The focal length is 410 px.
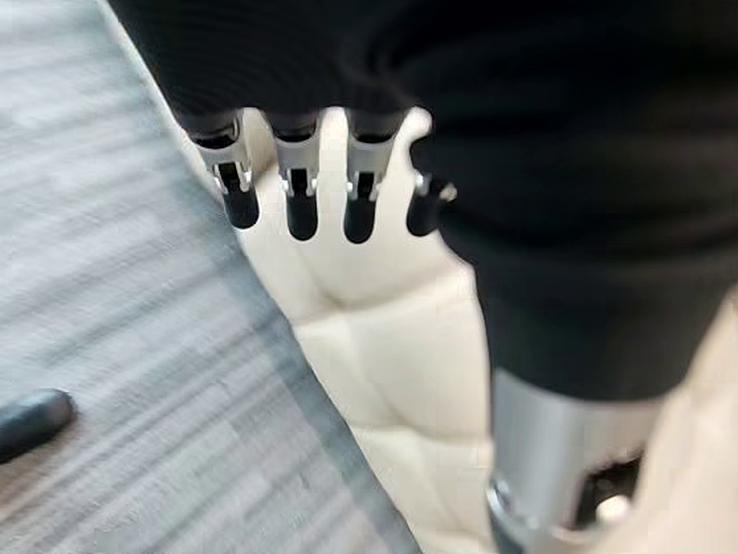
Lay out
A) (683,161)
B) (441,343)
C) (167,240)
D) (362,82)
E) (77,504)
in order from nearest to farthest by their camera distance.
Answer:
(683,161) < (362,82) < (441,343) < (77,504) < (167,240)

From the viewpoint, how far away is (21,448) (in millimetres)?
506

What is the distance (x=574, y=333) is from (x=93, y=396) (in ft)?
2.204

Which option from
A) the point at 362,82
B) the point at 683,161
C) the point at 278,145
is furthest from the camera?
the point at 278,145

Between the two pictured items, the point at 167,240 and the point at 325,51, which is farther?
the point at 167,240

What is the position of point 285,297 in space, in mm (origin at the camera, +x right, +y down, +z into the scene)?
(-131, 33, 644)

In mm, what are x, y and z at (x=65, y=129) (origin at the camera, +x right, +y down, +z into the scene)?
(-458, -222, 631)

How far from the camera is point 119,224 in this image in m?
0.636

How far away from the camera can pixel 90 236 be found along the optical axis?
612mm

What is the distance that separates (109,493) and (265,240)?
41.1cm

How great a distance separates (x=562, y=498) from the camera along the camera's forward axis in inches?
3.03

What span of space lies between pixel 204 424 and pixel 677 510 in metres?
0.665

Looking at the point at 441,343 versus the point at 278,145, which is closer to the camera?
the point at 278,145

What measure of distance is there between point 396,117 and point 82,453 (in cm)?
65.7

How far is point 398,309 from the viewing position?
443 mm

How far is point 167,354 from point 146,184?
0.903 ft

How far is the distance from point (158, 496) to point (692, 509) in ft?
2.417

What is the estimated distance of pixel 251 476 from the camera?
2.111 ft

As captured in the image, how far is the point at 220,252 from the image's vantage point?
0.705 m

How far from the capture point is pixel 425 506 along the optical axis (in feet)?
1.975

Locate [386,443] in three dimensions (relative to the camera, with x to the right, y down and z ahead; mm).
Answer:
(25, 248, 604)

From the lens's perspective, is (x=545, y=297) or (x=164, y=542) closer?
(x=545, y=297)

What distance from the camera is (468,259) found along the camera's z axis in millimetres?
72
